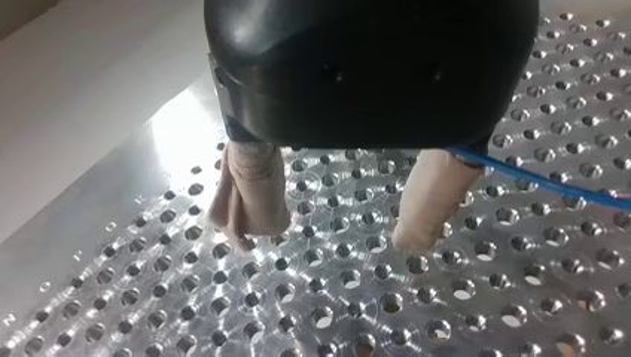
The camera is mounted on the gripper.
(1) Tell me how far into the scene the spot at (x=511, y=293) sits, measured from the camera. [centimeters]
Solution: 17.3 centimeters
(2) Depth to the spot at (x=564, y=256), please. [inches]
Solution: 7.0 inches
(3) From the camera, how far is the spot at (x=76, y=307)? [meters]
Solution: 0.206 meters
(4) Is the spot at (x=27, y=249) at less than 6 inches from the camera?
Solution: no
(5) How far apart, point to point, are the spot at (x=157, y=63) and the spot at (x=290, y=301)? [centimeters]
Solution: 158.6 centimeters
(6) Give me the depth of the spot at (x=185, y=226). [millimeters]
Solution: 224 millimeters
